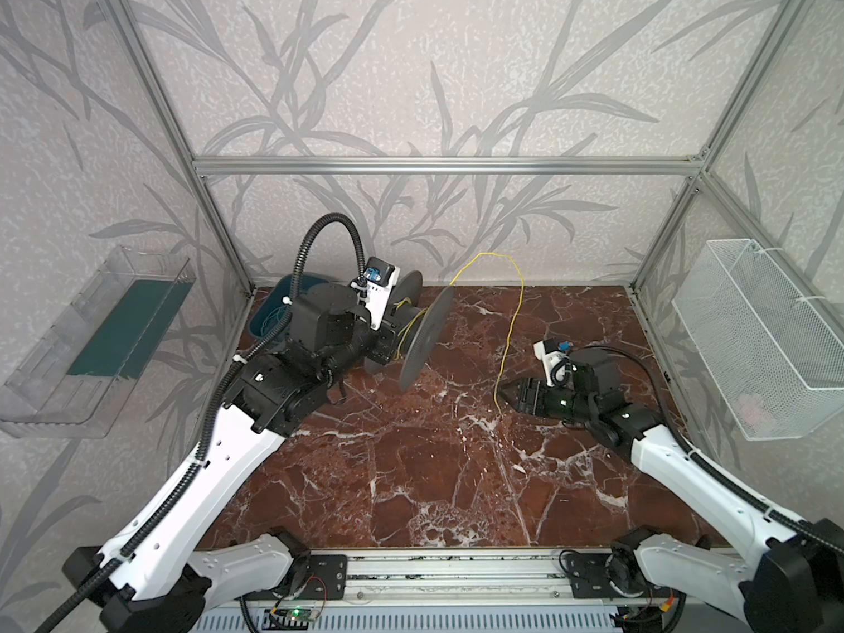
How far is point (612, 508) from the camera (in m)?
0.837
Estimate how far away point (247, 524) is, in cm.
81.4
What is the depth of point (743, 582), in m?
0.466
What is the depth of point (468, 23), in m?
0.773
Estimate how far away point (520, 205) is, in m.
1.082
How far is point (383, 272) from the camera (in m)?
0.528
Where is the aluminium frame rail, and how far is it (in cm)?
(204, 168), 95.9 cm
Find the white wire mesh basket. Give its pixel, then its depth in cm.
(775, 366), 64.7 cm
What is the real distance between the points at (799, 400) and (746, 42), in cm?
68.4
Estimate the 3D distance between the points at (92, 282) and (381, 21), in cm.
69.6
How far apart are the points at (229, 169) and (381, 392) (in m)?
0.638
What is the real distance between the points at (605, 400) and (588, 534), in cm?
35.1
